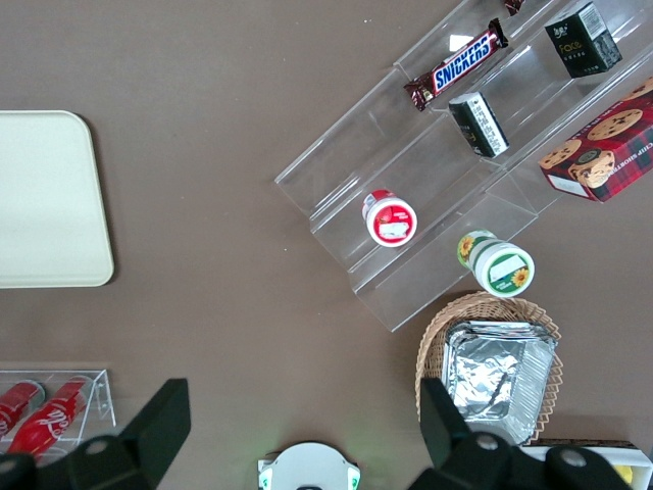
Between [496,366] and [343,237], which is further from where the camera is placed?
[496,366]

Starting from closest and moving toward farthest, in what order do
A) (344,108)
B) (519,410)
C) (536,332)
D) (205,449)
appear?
(344,108) < (536,332) < (519,410) < (205,449)

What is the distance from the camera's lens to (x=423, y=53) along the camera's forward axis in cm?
54.1

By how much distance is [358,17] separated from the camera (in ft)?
1.75

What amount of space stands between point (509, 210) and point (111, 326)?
0.63m

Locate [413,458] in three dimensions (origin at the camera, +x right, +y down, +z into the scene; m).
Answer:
(0.151, 0.406, 0.762)

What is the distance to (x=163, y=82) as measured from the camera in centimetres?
55.0

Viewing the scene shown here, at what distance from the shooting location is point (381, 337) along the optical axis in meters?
0.68

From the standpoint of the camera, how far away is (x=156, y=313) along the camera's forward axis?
2.148 ft

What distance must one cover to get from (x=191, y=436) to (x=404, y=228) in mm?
581

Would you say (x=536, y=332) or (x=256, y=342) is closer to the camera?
(x=536, y=332)

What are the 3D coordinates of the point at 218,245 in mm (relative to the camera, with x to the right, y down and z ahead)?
(-175, 5, 620)

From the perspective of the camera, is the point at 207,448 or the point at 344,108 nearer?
the point at 344,108

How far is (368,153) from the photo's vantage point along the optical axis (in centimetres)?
58.4

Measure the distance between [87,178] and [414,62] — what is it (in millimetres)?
483

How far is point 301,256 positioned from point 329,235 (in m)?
0.06

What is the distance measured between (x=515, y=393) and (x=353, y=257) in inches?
13.99

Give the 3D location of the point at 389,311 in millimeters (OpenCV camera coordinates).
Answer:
(80, 99, 571)

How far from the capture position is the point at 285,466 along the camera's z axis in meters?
0.70

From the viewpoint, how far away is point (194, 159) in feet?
1.91

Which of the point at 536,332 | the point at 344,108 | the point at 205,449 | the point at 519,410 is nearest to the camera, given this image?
the point at 344,108

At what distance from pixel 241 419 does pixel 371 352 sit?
0.26m

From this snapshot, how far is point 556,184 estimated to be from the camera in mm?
490
